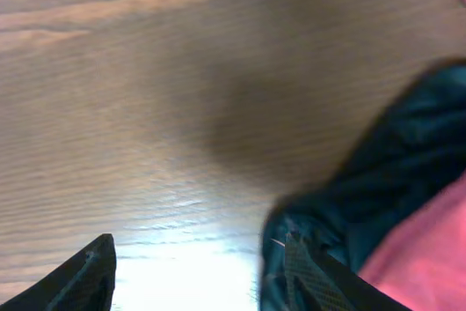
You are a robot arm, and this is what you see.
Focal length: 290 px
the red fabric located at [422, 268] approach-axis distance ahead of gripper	28 mm
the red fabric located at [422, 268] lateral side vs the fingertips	right
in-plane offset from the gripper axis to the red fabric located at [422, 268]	right by 106 mm, down by 35 mm
